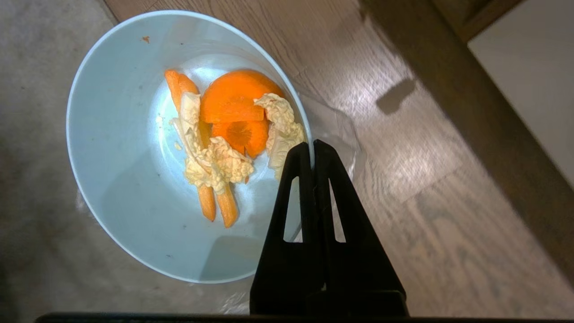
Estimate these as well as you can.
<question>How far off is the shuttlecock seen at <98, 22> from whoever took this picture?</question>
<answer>not found</answer>
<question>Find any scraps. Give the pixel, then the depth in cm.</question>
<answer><228, 139>, 14.5 cm</answer>
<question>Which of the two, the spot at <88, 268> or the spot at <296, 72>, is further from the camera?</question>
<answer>the spot at <88, 268></answer>
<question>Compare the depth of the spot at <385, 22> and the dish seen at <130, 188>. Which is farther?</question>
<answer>the spot at <385, 22></answer>
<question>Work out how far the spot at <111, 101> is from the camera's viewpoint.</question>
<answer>approx. 14.4 cm</answer>
